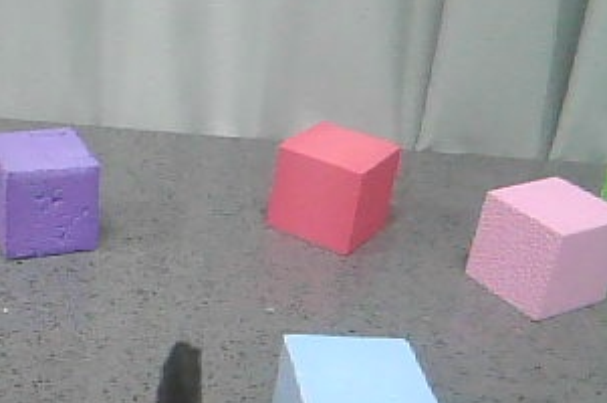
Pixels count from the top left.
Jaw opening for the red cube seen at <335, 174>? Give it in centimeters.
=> It measures about 8.1 centimeters.
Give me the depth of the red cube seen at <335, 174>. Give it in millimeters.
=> Approximately 629 millimeters.
